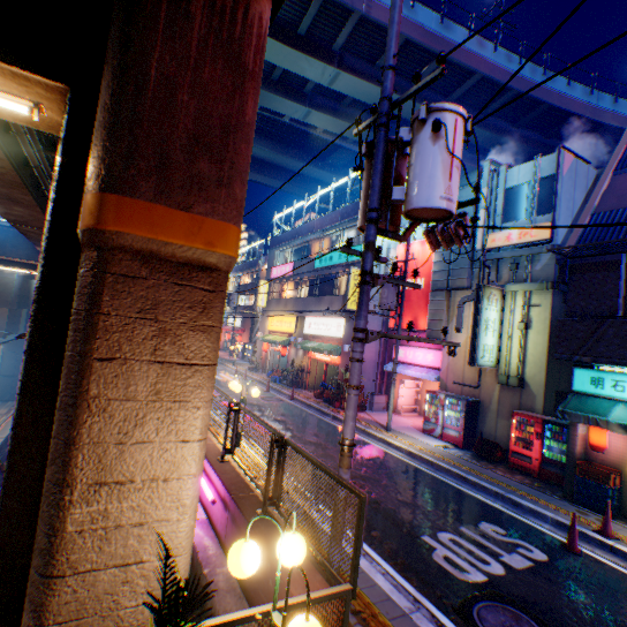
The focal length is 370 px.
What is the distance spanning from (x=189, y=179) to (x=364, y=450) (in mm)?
13159

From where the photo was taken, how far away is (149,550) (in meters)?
3.66

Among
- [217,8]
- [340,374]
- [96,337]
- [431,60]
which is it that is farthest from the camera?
[431,60]

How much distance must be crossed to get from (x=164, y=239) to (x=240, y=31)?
95.2 inches

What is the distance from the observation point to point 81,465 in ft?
11.0

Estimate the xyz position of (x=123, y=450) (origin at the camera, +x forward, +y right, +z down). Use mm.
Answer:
(3537, -1825, 1313)

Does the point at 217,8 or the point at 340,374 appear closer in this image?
the point at 217,8

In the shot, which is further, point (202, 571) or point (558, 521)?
point (558, 521)

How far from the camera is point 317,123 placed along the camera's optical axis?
33.4 metres

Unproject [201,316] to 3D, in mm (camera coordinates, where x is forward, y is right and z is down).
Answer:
(3877, -1187, 30)

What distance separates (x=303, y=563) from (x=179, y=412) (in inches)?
113

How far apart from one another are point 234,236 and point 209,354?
129cm

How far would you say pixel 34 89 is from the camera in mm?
4059

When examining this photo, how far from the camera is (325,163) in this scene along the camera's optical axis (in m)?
46.0

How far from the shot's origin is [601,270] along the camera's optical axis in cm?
1049

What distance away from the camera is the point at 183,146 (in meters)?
3.66

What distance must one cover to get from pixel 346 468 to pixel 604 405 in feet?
30.3

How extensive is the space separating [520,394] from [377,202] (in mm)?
12445

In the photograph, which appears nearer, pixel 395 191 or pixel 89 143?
pixel 89 143

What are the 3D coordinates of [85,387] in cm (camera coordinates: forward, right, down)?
(338, -210, 68)

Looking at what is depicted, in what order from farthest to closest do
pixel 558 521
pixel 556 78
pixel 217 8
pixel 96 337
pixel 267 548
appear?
pixel 556 78 → pixel 558 521 → pixel 267 548 → pixel 217 8 → pixel 96 337

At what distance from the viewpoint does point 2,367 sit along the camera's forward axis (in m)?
35.6

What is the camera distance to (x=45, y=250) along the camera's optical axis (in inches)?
152
